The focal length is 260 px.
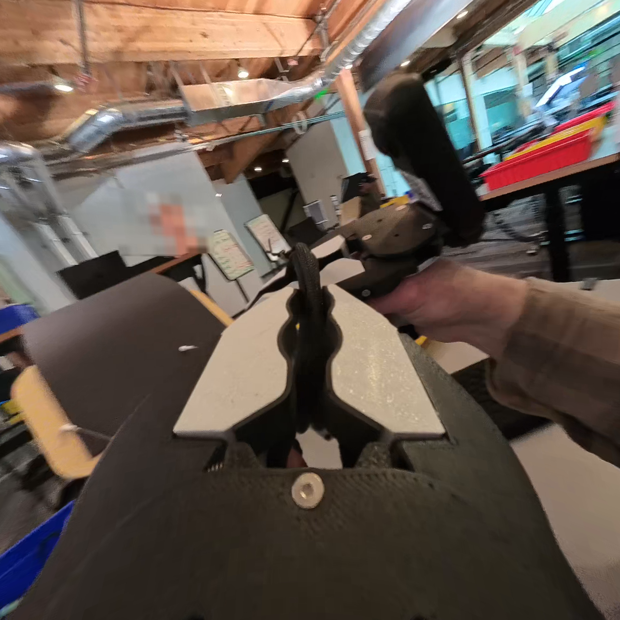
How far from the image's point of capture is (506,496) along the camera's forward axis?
52mm

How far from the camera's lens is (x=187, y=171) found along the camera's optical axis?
446.8 cm

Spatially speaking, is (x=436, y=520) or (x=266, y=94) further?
(x=266, y=94)

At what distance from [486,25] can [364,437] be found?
298.47 inches

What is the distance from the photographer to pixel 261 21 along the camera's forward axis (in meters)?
3.191

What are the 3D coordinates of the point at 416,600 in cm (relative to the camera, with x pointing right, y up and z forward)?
(1.5, -4.2, 3.7)

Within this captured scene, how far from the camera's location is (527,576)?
0.130 ft

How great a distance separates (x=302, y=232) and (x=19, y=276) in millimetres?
3215

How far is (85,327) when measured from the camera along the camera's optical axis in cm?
52.1

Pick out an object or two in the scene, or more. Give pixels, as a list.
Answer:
- cable (307, 268)

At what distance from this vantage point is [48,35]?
6.887 feet

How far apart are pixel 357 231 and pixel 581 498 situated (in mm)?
334

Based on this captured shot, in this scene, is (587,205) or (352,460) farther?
(587,205)

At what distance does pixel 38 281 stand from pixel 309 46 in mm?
4581

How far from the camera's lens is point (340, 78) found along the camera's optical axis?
12.906ft

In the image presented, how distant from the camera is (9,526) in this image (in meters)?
1.967

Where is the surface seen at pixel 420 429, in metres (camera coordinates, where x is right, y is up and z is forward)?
(0.027, -0.029, 0.063)

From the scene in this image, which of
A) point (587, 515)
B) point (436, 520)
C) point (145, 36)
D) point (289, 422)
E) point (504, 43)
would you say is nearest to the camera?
point (436, 520)
